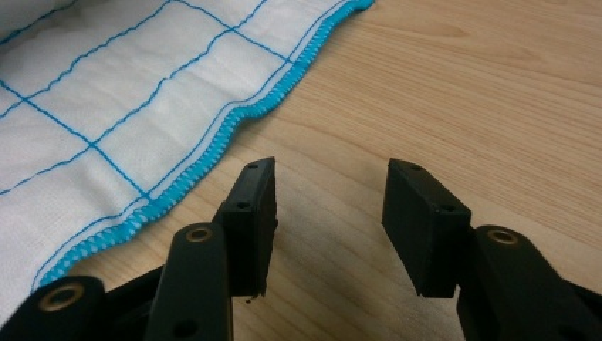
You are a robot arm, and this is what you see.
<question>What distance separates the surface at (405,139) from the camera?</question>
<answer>5.2 inches</answer>
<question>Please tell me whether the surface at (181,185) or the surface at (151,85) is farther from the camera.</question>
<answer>the surface at (151,85)</answer>
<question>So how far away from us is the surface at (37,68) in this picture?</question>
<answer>6.1 inches</answer>
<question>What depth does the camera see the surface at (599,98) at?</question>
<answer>5.6 inches</answer>
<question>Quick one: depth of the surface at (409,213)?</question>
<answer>3.1 inches</answer>
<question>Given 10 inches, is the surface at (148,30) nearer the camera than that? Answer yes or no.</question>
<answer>yes</answer>
